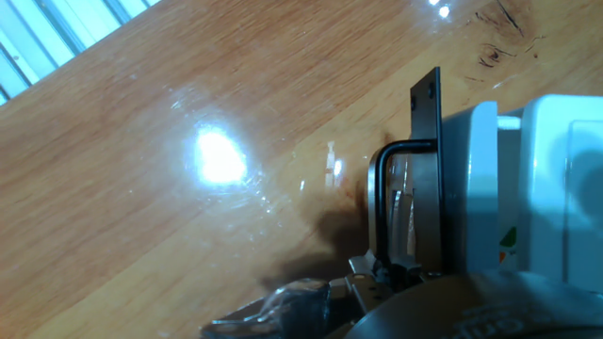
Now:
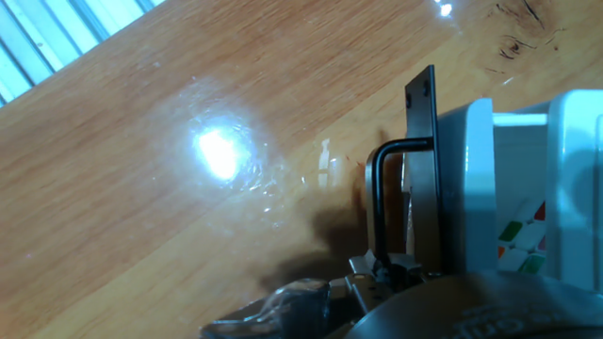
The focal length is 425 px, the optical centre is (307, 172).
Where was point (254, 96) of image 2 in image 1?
[232, 107]
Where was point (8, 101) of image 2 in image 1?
out of view
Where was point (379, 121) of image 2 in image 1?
[358, 131]
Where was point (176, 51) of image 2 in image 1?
[153, 63]
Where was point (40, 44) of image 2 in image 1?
[16, 57]
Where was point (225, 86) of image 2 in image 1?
[203, 97]
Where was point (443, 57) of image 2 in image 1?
[421, 67]
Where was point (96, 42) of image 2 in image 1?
[72, 55]
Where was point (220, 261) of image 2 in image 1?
[198, 274]
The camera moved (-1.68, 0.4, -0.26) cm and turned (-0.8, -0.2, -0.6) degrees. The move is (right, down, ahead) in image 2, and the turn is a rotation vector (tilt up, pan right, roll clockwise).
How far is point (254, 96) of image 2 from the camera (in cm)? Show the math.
Same point in image 1: (232, 107)
Lens distortion: small
Without the rotation = (232, 107) rotated by (0.8, 0.2, 0.6) degrees = (234, 100)
Parallax in x = 234 - 254 = -20 px
Pixels from centre = 234 - 307 = -73 px
Depth = (focal length * move right - pixels from centre * move ahead) / parallax = (425 * (-1.68) - (-73) * (-0.26)) / (-20) = (-714 - 18.98) / (-20) = -732.98 / (-20) = 36.6 cm
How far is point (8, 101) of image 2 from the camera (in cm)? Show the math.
Same point in image 1: out of view, so can't triangulate
Depth by eye ~ 34.6 cm
